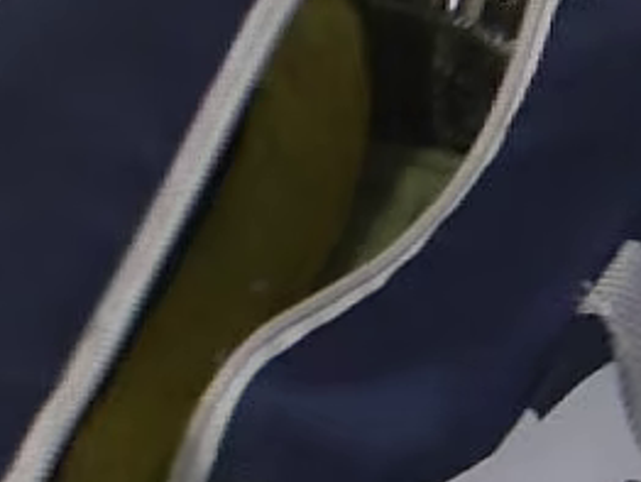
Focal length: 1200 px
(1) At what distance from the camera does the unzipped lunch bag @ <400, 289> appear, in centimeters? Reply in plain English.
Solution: Looking through the camera, the unzipped lunch bag @ <400, 289> is about 24.7 cm away.
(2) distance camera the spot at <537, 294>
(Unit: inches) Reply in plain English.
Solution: From the viewpoint of this photo, the spot at <537, 294> is 9.3 in away.
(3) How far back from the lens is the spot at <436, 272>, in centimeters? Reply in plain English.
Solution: The spot at <436, 272> lies at roughly 24.7 cm from the camera.
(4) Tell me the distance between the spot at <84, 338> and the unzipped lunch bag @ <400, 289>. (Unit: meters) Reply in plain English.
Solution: distance from the spot at <84, 338> to the unzipped lunch bag @ <400, 289> is roughly 0.063 m
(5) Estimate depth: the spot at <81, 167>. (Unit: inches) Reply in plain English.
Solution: Along the camera's viewing axis, the spot at <81, 167> is 9.6 in out.
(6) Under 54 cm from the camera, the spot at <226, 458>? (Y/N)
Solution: Y
